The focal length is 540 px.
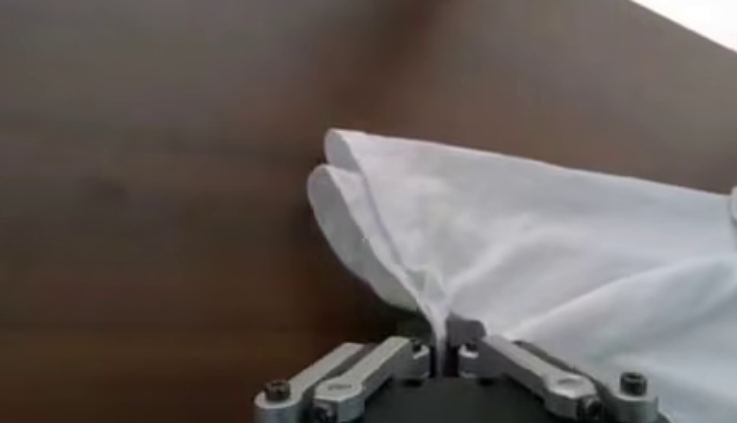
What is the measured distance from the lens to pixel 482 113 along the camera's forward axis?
365 mm

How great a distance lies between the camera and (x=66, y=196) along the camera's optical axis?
0.686 ft

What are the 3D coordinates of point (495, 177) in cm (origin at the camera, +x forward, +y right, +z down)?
(30.5, 7.4, -2.0)

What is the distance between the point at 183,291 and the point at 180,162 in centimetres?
6.1

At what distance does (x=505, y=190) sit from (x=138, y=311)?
0.198 metres

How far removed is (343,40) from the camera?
1.116 feet

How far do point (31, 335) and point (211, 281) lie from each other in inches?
2.32

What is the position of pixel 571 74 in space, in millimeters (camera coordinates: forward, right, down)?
(457, 179, -121)

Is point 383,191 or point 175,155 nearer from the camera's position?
point 175,155

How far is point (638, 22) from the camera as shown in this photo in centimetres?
61.3

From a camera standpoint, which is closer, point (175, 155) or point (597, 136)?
point (175, 155)

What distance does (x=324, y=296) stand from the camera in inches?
9.32

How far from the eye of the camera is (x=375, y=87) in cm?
32.8

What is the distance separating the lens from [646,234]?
356 millimetres

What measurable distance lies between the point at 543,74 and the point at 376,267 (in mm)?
270

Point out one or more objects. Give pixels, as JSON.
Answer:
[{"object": "T-shirt", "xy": [613, 283]}]

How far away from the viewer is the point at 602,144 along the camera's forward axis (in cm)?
41.3

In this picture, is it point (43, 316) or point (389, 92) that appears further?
point (389, 92)
